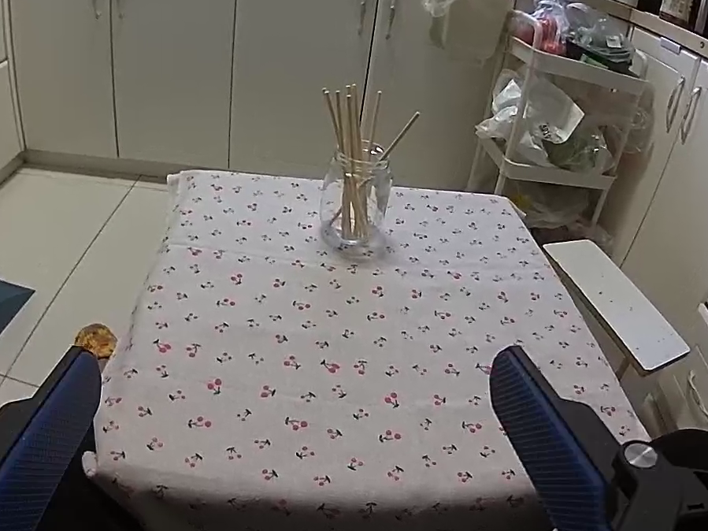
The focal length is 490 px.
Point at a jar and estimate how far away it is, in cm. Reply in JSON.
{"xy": [359, 180], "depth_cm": 57.6}
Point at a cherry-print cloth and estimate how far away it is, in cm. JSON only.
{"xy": [298, 397], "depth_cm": 41.5}
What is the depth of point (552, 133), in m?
1.031
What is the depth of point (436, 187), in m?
1.454
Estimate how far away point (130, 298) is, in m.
1.110
